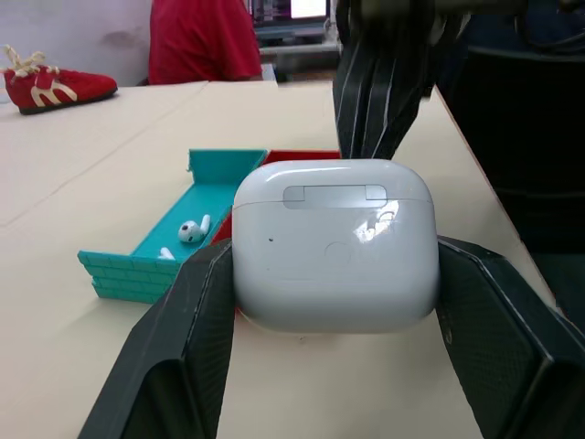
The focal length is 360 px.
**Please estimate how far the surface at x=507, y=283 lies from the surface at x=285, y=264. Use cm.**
4.6

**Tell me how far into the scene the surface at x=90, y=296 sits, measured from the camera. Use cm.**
21.7

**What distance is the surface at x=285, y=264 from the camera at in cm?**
8.4

